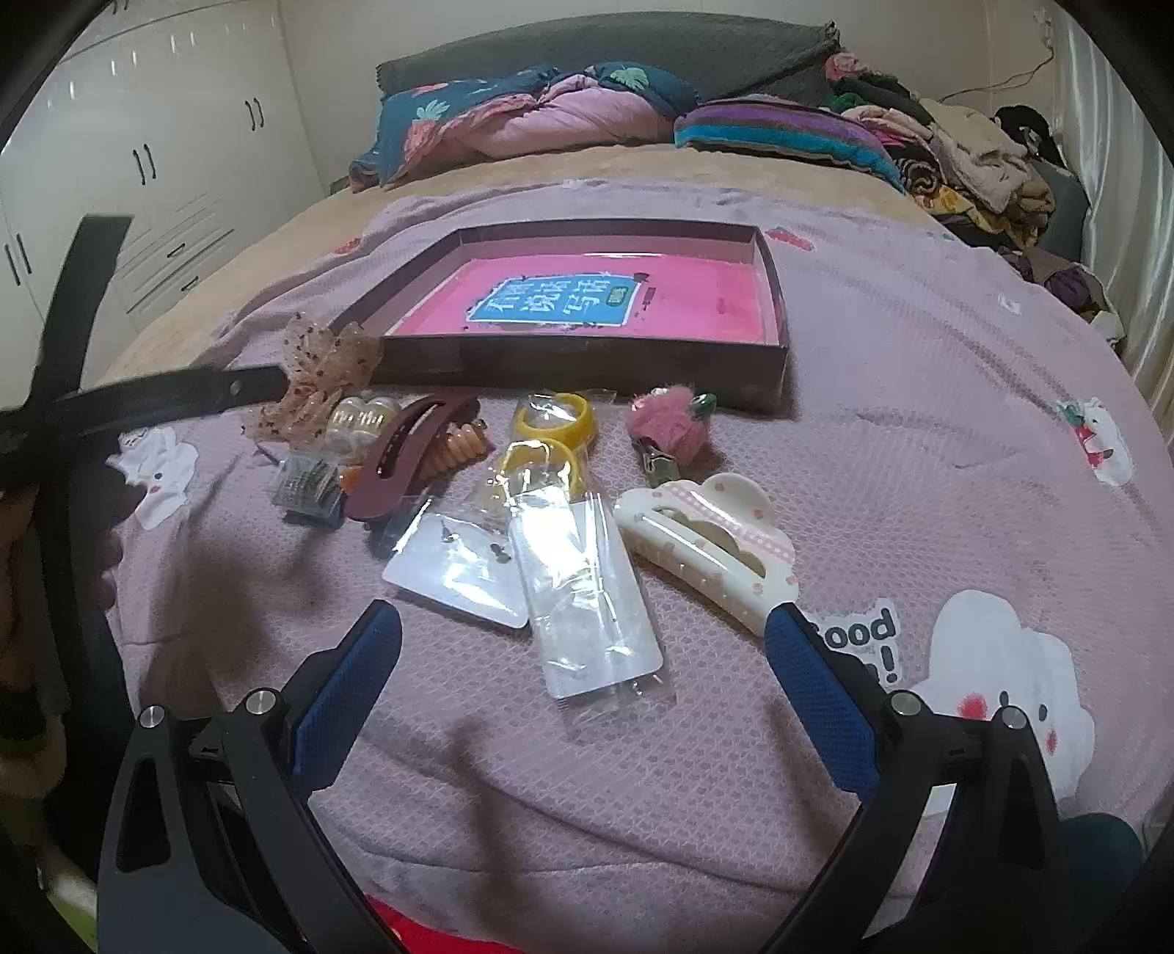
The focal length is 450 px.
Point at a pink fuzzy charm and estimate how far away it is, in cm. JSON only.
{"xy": [670, 419], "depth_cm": 18.4}
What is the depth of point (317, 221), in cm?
94.9
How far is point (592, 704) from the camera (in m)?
0.14
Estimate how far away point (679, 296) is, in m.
0.32
